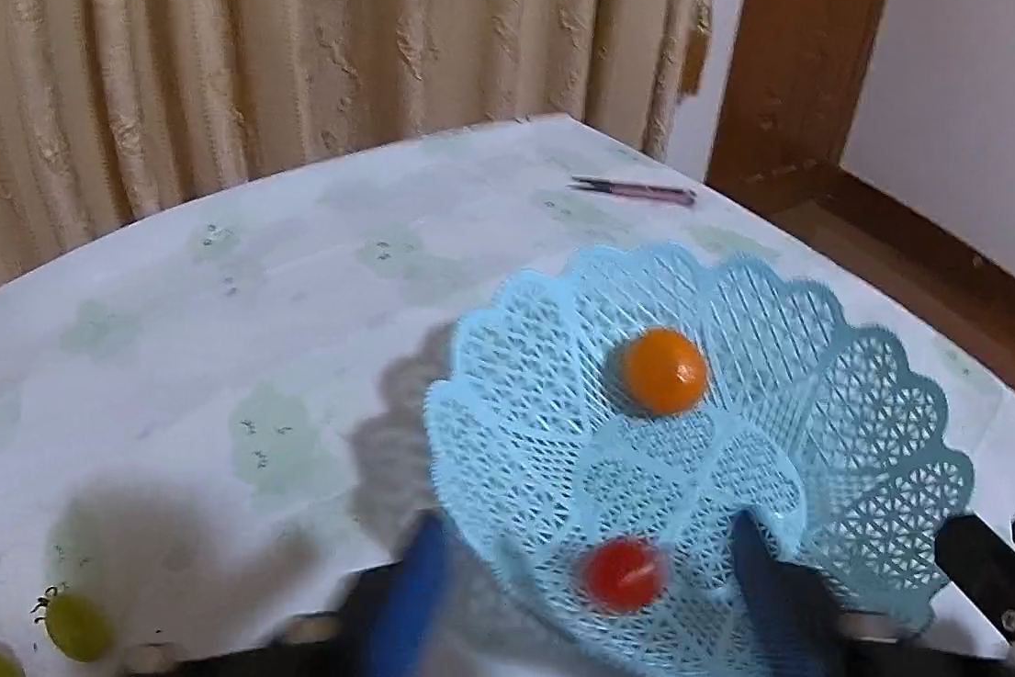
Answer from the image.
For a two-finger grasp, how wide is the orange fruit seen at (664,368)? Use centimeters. Approximately 3.9 centimeters.
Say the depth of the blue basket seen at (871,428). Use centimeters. Roughly 23.8 centimeters from the viewpoint.
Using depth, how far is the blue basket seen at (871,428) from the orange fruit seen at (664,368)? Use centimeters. roughly 10.2 centimeters
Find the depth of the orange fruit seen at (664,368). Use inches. It's 9.8 inches away.
